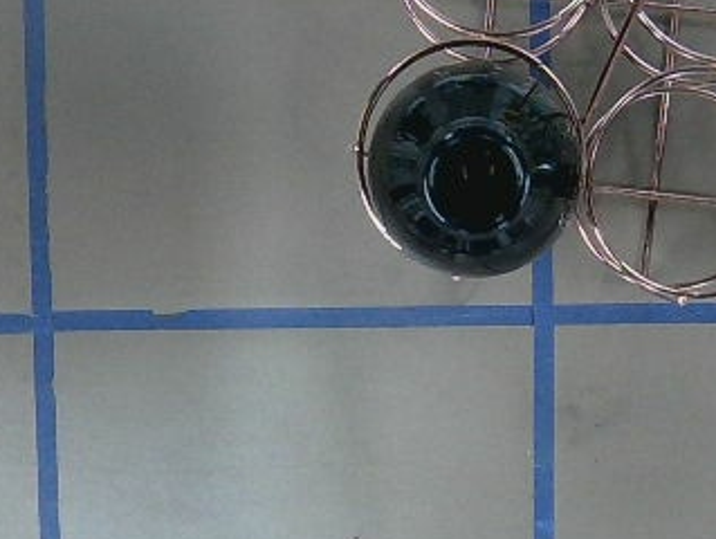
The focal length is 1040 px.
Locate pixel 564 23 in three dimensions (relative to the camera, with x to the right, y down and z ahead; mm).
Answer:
(95, -113, 474)

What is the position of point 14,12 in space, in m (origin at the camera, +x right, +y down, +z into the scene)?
(-0.163, -0.122, 0.520)

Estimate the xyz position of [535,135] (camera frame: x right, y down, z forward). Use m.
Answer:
(0.055, -0.042, 0.322)

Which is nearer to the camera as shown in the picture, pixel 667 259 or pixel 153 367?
pixel 667 259

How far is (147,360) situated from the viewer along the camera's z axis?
518 millimetres

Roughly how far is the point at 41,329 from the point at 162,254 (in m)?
0.070

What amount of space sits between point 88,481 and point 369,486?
0.455ft

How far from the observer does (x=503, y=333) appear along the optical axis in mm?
497

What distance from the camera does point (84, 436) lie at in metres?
0.523

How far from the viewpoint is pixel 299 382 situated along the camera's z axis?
0.509 meters

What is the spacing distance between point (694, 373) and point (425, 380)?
0.130 metres

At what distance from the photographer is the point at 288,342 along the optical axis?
510 mm

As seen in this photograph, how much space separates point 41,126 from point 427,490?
10.10 inches

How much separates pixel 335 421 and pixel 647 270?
0.550 ft

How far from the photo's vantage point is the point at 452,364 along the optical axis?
50.0cm

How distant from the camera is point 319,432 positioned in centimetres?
50.9

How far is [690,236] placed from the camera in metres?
0.485

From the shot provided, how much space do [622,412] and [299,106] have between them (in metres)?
0.214

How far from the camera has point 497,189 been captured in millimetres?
244
